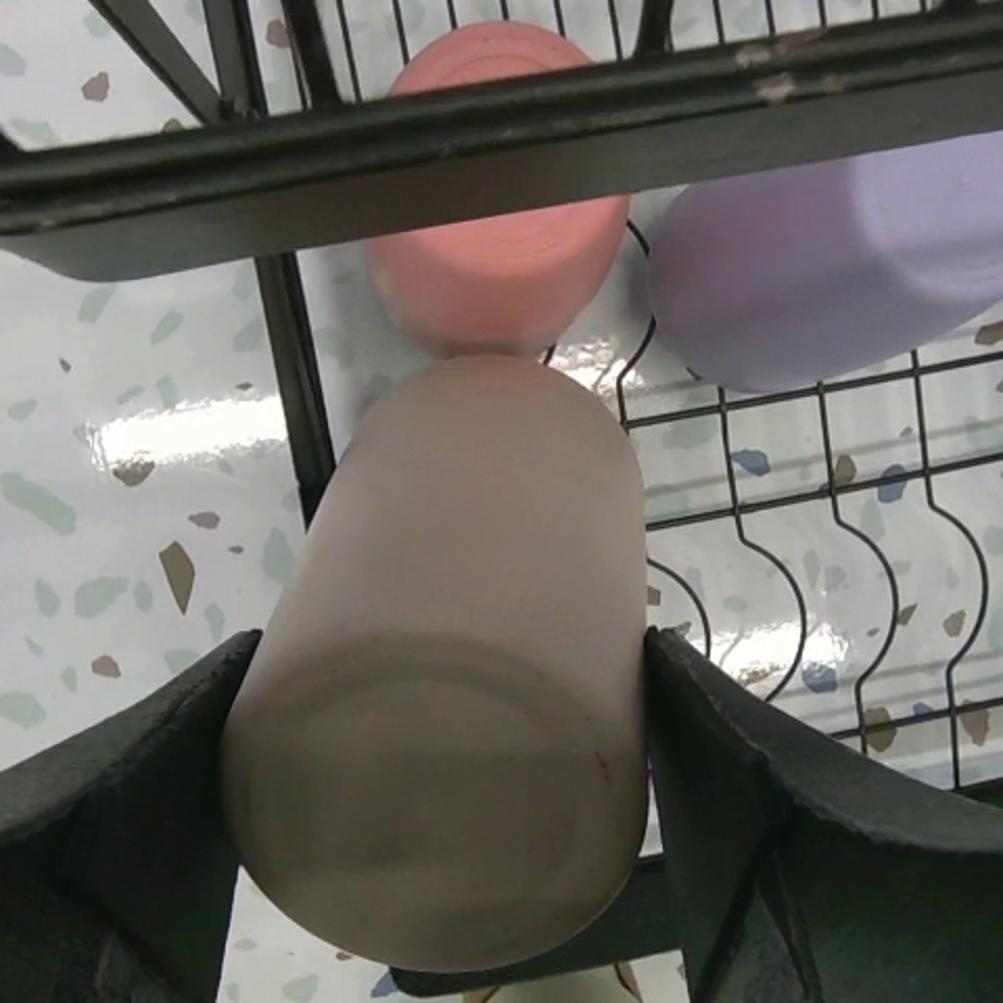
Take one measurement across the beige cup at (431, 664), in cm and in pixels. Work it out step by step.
Actual span: about 5.5 cm
Edges: (251, 664), (642, 664)
Apparent span = 642 - 251 = 391 px
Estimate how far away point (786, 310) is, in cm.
20.4
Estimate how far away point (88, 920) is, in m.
0.076
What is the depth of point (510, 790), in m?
0.104
